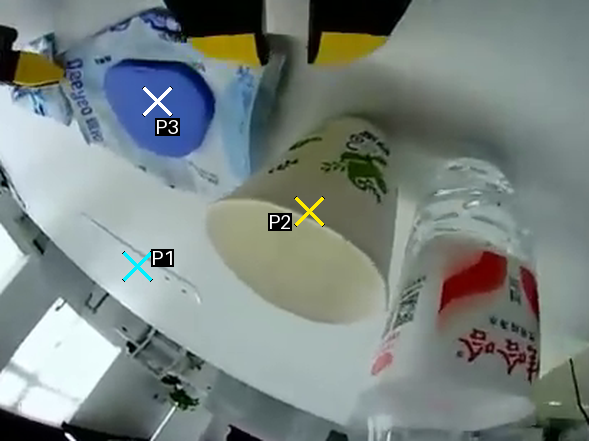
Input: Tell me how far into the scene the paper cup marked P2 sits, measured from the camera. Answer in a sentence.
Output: It's 88 millimetres away.
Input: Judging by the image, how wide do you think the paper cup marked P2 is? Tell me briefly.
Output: About 75 millimetres.
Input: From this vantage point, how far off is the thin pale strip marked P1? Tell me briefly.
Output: Roughly 495 millimetres.
